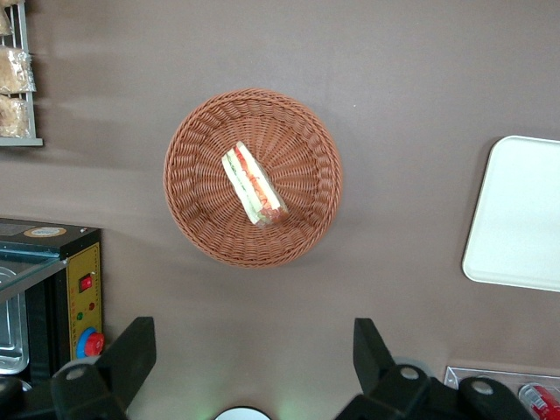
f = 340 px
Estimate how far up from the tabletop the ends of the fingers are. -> 45.8 cm.
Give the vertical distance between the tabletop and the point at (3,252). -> 13.1 cm.
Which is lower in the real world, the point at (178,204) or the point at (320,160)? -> The point at (320,160).
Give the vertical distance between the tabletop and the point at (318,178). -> 1.6 cm.
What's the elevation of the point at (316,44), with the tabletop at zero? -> 0.0 cm.
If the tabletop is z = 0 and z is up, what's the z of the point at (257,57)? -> 0.0 cm.
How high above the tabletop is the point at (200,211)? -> 1.6 cm.
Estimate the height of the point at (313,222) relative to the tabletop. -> 3.4 cm.
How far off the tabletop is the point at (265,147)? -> 1.9 cm.
